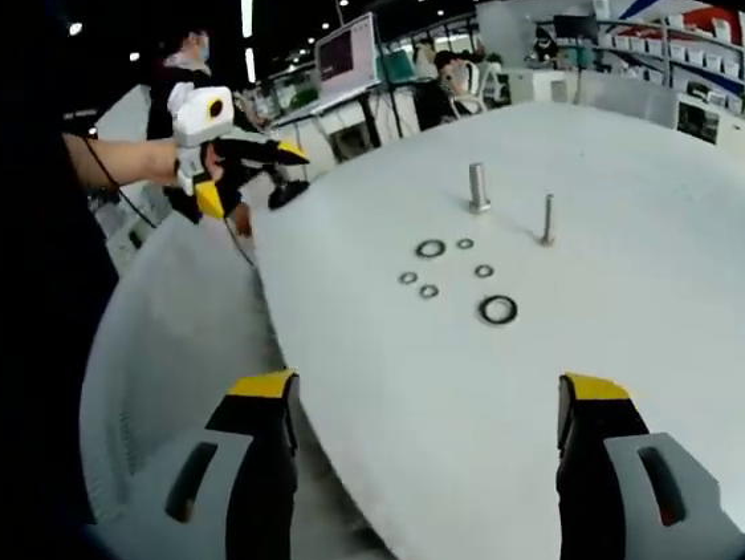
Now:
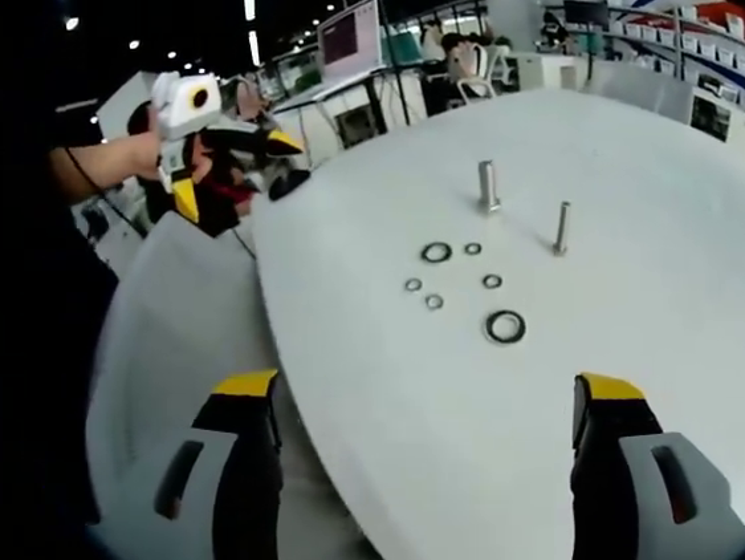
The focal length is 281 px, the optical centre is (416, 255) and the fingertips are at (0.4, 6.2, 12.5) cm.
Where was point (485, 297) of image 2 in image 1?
[477, 285]
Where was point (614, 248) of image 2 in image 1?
[599, 238]
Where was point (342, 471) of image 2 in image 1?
[346, 466]
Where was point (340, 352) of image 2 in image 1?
[340, 342]
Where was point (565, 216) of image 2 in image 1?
[550, 209]
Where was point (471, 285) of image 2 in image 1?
[464, 276]
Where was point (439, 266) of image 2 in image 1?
[433, 260]
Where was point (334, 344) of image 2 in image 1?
[335, 335]
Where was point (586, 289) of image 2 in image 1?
[573, 274]
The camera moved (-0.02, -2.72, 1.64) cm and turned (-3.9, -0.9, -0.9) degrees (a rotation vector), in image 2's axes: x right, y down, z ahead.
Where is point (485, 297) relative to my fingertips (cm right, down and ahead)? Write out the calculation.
Match in image 1: (477, 285)
Lens distortion: small
With the camera's turn undone = (477, 285) rotated by (3.9, 0.9, 0.9) degrees = (481, 267)
Parallax in y = 267 - 297 = -30 px
Pixels from centre = 267 - 255 = 12 px
Depth = (focal length * move down - pixels from centre * move ahead) / parallax = (281 * (-2.72) - 12 * 1.64) / (-30) = (-764.32 - 19.68) / (-30) = -784 / (-30) = 26.1 cm
Right of the camera ~ 6.6 cm
Down from the camera ~ 4.0 cm
From the fingertips = (right, down, depth) - fingertips = (6.6, 4.0, 26.1) - (0.4, 6.2, 12.5) = (6.2, -2.2, 13.6) cm
Would the fingertips close on that exact spot? no
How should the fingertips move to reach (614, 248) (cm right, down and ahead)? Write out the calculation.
Match in image 1: (599, 238)
Lens distortion: noticeable, but triangulation still works here
With the camera's turn undone = (599, 238) rotated by (3.9, 0.9, 0.9) degrees = (607, 221)
Parallax in y = 221 - 248 = -27 px
Pixels from centre = 221 - 255 = -34 px
Depth = (focal length * move down - pixels from centre * move ahead) / parallax = (281 * (-2.72) - (-34) * 1.64) / (-27) = (-764.32 - (-55.76)) / (-27) = -708.56 / (-27) = 26.2 cm
Right of the camera ~ 22.5 cm
Down from the camera ~ -0.8 cm
From the fingertips = (right, down, depth) - fingertips = (22.5, -0.8, 26.2) - (0.4, 6.2, 12.5) = (22.1, -7.0, 13.7) cm
Would the fingertips close on that exact spot? no
